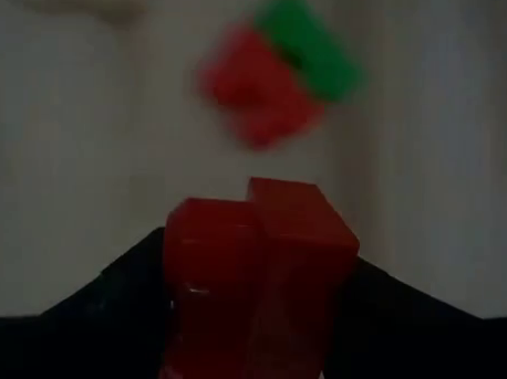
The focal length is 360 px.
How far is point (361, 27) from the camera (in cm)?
21.7
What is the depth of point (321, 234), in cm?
7.4
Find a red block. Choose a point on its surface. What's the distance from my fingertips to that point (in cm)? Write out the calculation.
Where the fingertips would meet: pixel (236, 243), depth ~ 10.9 cm
Red block: pixel (250, 81), depth ~ 19.4 cm
Forward = object depth - fingertip depth = 19.4 - 10.9 = 8.5 cm
Right of the fingertips ~ 1.6 cm
Down from the fingertips ~ -7.3 cm
Total distance = sqrt(forward**2 + right**2 + down**2) = sqrt(8.5**2 + 1.6**2 + (-7.3)**2) = 11.3 cm
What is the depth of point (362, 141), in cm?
22.2
